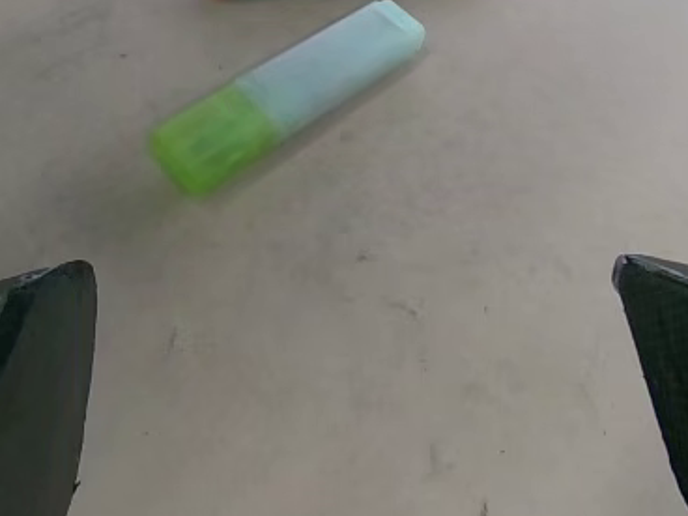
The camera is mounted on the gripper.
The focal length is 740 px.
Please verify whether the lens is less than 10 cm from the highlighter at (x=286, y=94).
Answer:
Nope.
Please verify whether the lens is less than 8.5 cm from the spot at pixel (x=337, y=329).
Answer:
Nope.
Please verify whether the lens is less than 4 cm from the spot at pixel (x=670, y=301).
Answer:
Nope.
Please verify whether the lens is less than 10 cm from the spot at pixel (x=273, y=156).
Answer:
Nope.
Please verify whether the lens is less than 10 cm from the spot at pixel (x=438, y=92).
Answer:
Nope.
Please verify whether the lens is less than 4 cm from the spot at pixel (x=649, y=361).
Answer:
Nope.
